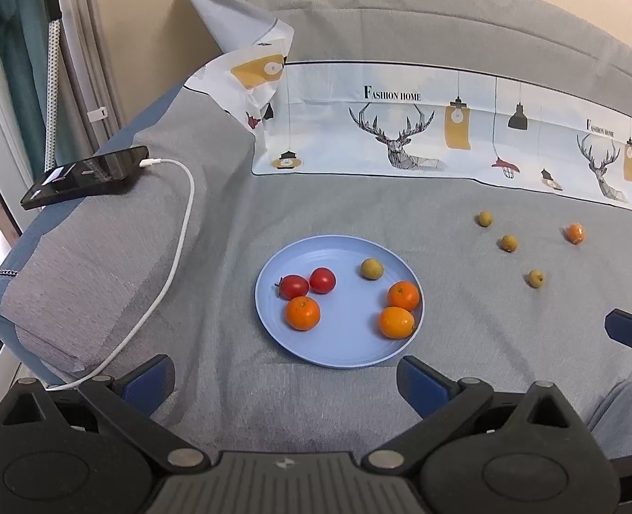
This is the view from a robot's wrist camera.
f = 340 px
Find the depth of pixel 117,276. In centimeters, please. That's 24.2cm.
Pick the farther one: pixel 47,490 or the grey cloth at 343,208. The grey cloth at 343,208 is more distant.
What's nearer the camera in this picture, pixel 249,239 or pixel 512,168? That's pixel 249,239.
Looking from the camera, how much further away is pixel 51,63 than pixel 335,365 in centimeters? About 12.1cm.
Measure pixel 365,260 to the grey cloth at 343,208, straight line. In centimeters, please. Approximately 14.6cm.
